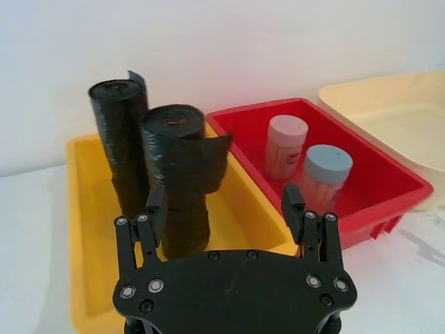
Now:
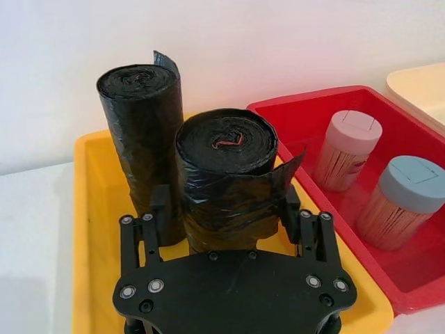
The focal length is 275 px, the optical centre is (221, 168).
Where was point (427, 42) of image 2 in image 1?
[354, 64]
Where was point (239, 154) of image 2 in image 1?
[179, 128]
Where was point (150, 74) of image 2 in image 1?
[125, 85]
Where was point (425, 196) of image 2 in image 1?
[329, 170]
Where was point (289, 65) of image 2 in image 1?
[241, 82]
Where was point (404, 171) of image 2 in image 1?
[317, 154]
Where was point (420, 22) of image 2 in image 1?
[345, 49]
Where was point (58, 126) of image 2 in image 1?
[51, 134]
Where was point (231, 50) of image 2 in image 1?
[192, 72]
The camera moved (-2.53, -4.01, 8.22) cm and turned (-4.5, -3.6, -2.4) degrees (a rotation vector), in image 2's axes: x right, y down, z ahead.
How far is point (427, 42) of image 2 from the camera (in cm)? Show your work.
Match in image 1: (354, 64)
Lens distortion: small
Without the rotation = (354, 64) rotated by (4.5, 3.6, 2.4) degrees = (386, 41)
Parallax in x = 386 - 427 = -41 px
Pixels from centre = 386 - 221 = 165 px
Depth = (focal length * move right - pixels from centre * move ahead) / parallax = (275 * (-2.53) - 165 * 8.22) / (-41) = (-695.75 - 1356.3) / (-41) = -2052.05 / (-41) = 50.1 cm
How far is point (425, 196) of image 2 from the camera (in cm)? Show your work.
Match in image 1: (329, 170)
Lens distortion: small
Without the rotation = (329, 170) rotated by (4.5, 3.6, 2.4) degrees = (350, 153)
Parallax in x = 350 - 425 = -75 px
Pixels from centre = 350 - 221 = 129 px
Depth = (focal length * move right - pixels from centre * move ahead) / parallax = (275 * (-2.53) - 129 * 8.22) / (-75) = (-695.75 - 1060.38) / (-75) = -1756.13 / (-75) = 23.4 cm
